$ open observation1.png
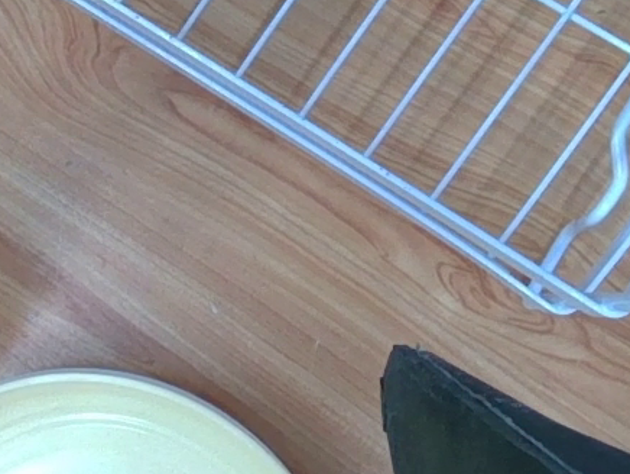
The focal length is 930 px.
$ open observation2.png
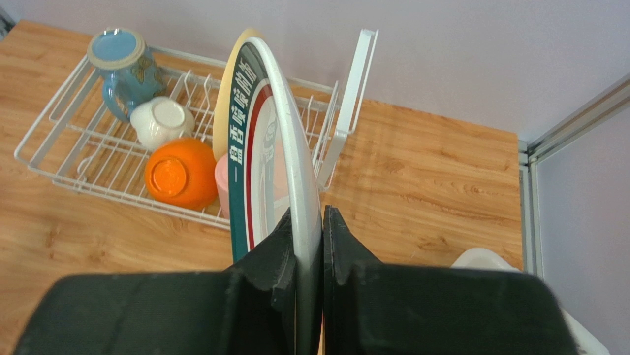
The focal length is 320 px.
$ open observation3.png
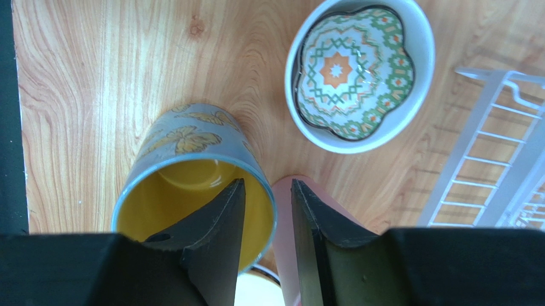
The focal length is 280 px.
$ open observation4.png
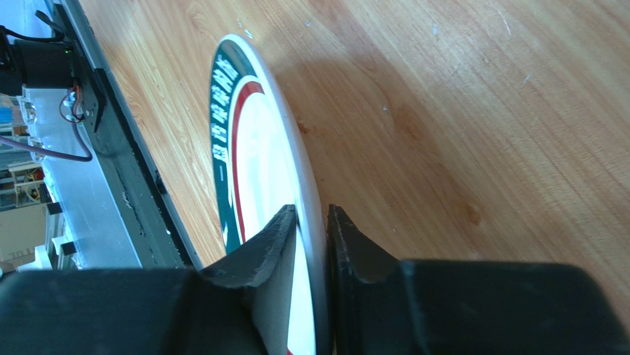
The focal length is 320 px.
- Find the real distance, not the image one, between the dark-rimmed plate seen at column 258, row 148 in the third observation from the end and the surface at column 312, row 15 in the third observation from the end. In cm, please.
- 39.9 cm
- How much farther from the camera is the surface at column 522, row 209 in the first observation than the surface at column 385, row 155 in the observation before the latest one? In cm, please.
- 6.0 cm
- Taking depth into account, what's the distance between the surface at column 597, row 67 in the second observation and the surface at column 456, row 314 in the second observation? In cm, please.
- 64.9 cm
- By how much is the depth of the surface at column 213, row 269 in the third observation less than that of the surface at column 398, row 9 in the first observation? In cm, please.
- 30.6 cm
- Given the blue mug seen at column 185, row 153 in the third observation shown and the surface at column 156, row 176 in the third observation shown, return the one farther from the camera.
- The surface at column 156, row 176 in the third observation shown
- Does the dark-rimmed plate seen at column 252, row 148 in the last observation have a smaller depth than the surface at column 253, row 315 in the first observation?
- Yes
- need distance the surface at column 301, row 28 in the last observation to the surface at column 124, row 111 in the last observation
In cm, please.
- 32.6 cm
